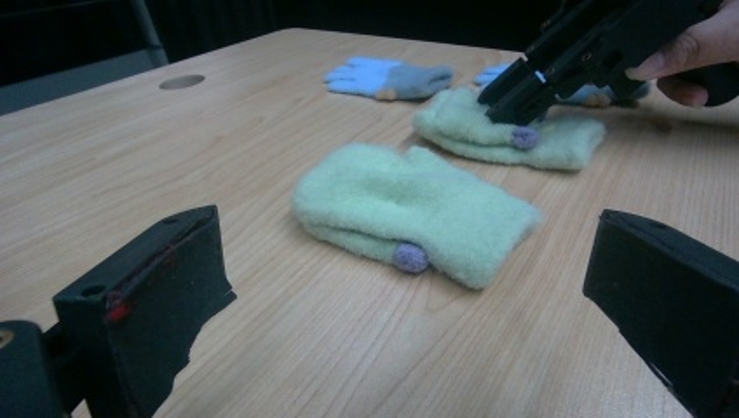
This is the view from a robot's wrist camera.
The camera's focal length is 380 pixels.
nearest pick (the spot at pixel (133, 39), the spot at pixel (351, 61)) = the spot at pixel (351, 61)
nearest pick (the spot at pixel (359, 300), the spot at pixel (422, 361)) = the spot at pixel (422, 361)
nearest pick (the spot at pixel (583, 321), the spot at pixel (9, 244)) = the spot at pixel (583, 321)
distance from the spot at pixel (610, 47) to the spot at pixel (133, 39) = 177.5 cm
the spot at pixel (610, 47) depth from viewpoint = 19.6 cm
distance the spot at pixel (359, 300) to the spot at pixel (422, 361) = 3.8 cm
